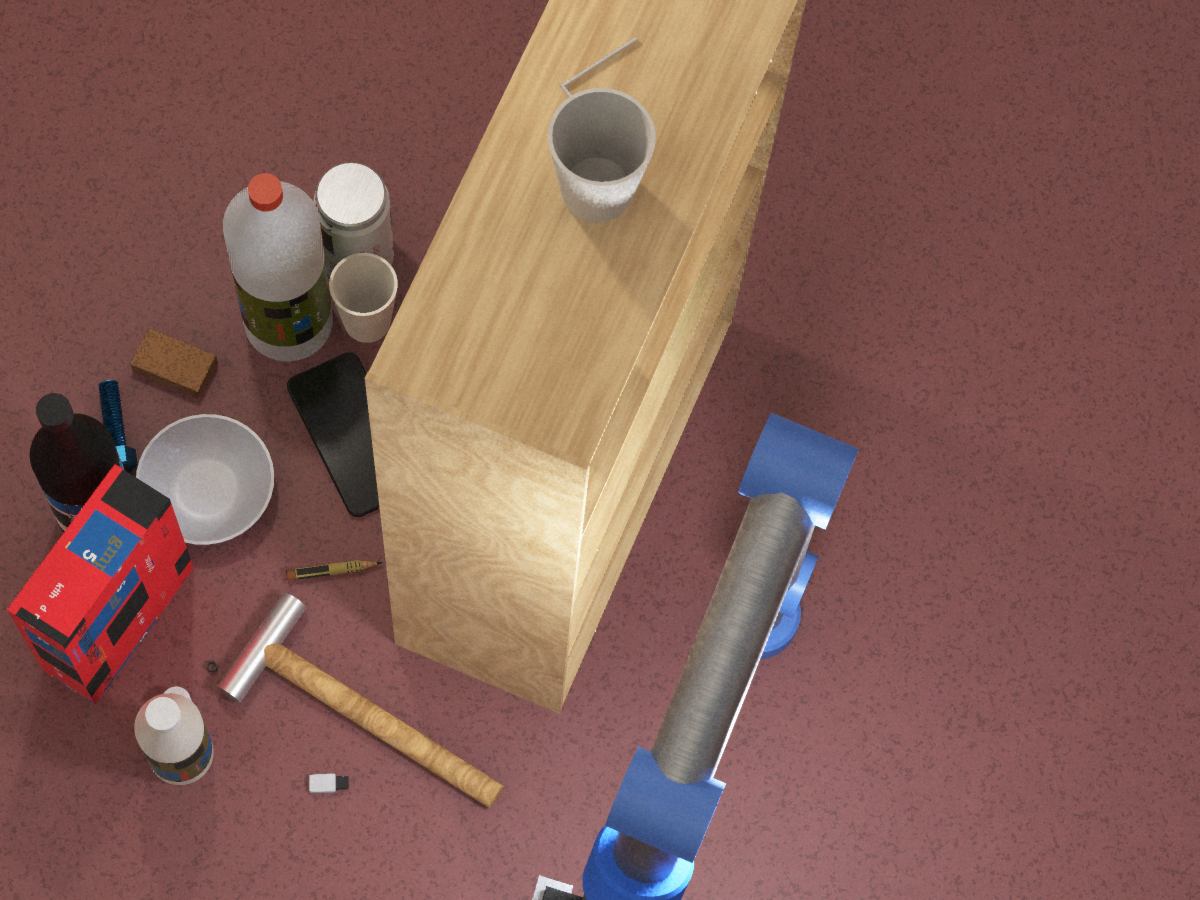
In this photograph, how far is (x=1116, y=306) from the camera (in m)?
2.759

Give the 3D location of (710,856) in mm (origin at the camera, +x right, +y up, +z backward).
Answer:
(103, -379, -2559)

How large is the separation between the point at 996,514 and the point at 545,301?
2.801 feet

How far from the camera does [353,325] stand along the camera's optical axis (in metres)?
2.660

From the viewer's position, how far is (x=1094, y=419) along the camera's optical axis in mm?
2718

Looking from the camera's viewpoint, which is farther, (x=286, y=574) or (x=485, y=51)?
(x=485, y=51)

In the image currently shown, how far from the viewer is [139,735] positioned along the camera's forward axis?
2457mm

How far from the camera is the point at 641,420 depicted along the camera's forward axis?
2.313 metres

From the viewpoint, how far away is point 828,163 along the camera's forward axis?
2798 millimetres

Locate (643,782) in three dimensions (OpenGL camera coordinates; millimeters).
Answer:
(30, -232, -1919)

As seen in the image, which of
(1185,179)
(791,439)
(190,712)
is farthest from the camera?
(1185,179)

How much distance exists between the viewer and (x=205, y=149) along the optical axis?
109.24 inches

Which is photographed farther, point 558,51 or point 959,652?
point 959,652

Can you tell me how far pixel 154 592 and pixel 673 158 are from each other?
80.0 cm

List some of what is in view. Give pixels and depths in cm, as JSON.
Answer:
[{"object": "box", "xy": [174, 363], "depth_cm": 267.5}]

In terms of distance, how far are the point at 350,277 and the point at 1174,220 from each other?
83.8cm

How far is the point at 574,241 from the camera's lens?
197.7 centimetres

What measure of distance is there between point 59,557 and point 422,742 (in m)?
0.387
